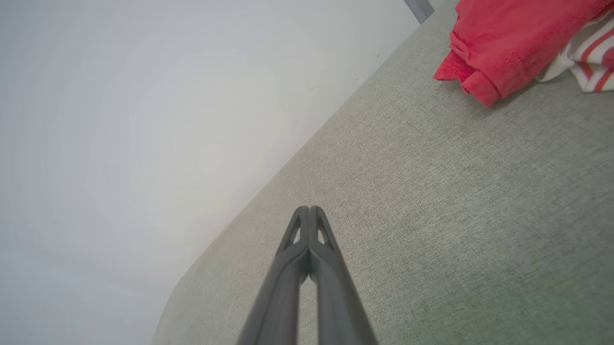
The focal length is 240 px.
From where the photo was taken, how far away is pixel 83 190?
54.1 cm

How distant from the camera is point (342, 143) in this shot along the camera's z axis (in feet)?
0.985

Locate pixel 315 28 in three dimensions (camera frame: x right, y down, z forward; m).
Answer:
(0.019, -0.295, 0.480)

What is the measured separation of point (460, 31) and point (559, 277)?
18.6 cm

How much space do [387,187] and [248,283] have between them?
0.209 meters

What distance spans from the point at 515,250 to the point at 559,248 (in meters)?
0.017

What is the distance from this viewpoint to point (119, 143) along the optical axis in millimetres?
504

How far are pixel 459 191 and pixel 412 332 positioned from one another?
0.092m

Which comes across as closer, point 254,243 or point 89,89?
point 254,243

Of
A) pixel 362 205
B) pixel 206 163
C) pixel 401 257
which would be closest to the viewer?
pixel 401 257

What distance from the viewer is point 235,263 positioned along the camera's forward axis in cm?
35.0

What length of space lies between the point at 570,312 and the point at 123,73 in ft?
2.043

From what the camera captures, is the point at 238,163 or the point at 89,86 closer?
the point at 89,86

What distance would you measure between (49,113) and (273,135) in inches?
17.47

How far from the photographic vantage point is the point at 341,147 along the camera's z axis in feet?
0.972

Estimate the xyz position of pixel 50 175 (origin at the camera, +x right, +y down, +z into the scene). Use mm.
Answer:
(-571, 7, 505)

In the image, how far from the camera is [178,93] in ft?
1.592

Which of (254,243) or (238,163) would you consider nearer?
(254,243)

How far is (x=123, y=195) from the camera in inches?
22.39

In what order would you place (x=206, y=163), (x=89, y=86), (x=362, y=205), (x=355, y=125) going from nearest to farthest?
(x=362, y=205)
(x=355, y=125)
(x=89, y=86)
(x=206, y=163)

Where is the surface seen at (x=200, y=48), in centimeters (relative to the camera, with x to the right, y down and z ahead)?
(-20.6, -24.3, 45.6)

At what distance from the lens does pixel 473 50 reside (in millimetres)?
174

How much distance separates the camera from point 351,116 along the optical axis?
32.7 centimetres
